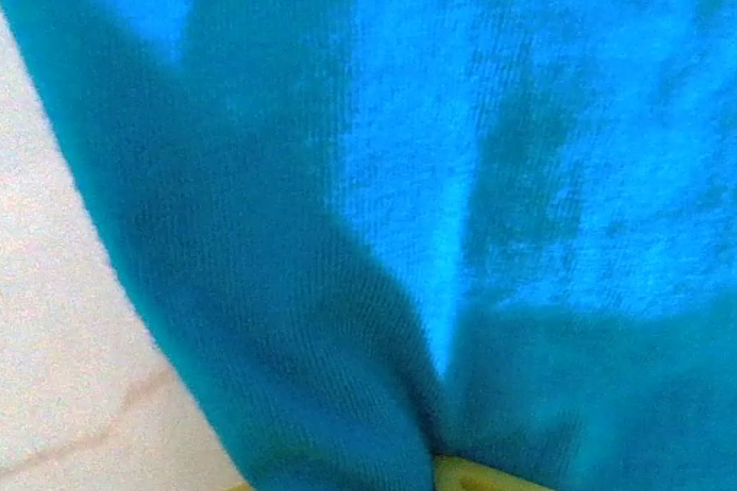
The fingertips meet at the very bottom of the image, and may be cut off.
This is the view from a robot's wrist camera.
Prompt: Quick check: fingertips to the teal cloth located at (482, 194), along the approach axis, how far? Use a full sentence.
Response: To be level with the teal cloth located at (482, 194), the gripper must still advance 1.1 centimetres.

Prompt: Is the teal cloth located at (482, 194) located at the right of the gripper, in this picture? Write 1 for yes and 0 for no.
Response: 1

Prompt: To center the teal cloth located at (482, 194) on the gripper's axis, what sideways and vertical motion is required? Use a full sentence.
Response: The alignment correction needed for the teal cloth located at (482, 194) in gripper coordinates is 1.4 centimetres right and 4.6 centimetres up.

